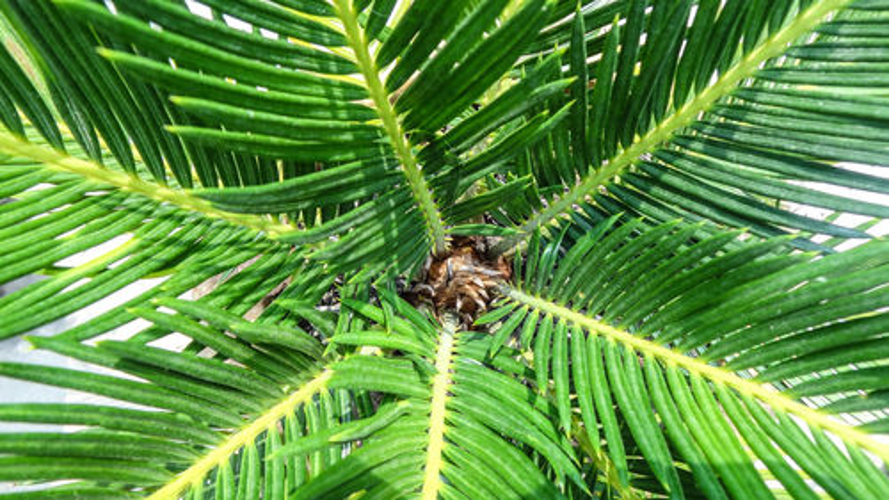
Okay, the leaf stem at x=240, y=438 versus the brown dried plant debris: which one's closer to the camera? Return JSON. Answer: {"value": "leaf stem"}
Tell me: pixel x=8, y=89 or pixel x=185, y=50, which is nearer the camera? Return JSON. Answer: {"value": "pixel x=185, y=50"}
Please report the distance between the lens and pixel x=836, y=95. (Unit: cm) Return JSON. Answer: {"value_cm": 29.7}
So how far away from us is pixel x=448, y=6 in this picture (cm)? Return JSON. Answer: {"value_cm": 21.3}
Calculate the distance from the leaf stem at x=240, y=438 to the brown dried plant debris at x=461, y=280. (Unit: cm) Return JSON. Answer: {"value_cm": 17.4}
Tell me how far it is between pixel x=448, y=6 and pixel x=185, y=50. (Unit: cm) Return JSON. Answer: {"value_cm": 8.8}
